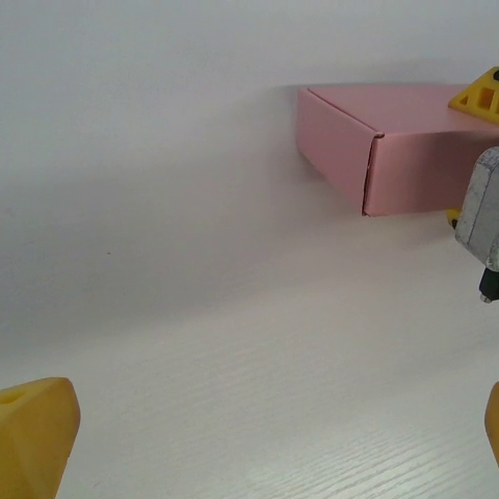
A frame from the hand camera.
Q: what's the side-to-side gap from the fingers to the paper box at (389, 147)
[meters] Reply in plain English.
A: With respect to the gripper tips, the lateral displacement of the paper box at (389, 147) is 0.043 meters to the right.
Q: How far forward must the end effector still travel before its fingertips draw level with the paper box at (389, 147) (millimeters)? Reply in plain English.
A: Only counting the approach direction, the paper box at (389, 147) is forward of the fingertip plane by 111 millimeters.
